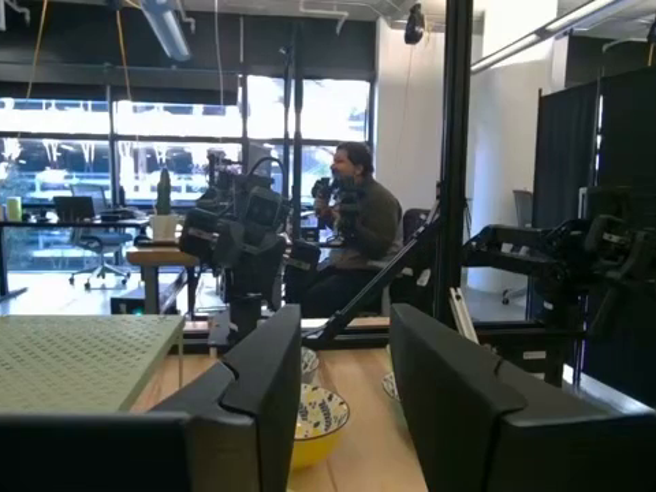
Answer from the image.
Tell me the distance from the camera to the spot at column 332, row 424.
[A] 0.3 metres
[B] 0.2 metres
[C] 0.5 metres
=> C
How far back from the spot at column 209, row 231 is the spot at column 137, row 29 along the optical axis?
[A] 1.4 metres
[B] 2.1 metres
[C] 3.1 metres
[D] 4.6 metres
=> C
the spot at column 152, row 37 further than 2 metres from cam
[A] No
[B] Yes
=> B
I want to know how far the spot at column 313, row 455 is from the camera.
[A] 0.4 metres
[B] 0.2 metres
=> A
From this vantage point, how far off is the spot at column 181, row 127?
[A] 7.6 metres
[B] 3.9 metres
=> B
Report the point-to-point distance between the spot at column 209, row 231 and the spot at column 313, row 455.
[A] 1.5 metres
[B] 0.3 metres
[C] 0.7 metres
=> B
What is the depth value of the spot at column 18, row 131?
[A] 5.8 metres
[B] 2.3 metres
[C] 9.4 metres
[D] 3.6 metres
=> D
